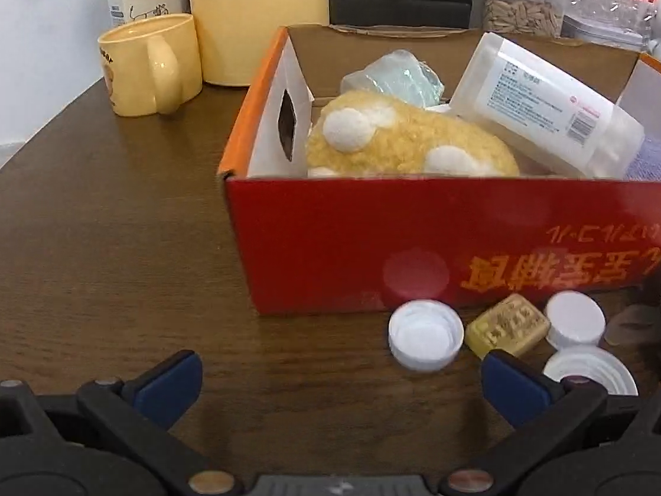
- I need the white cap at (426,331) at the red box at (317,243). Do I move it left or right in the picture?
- left
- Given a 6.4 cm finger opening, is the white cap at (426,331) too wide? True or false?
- false
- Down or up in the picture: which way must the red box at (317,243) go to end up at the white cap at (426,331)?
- down
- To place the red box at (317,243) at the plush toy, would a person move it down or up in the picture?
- up
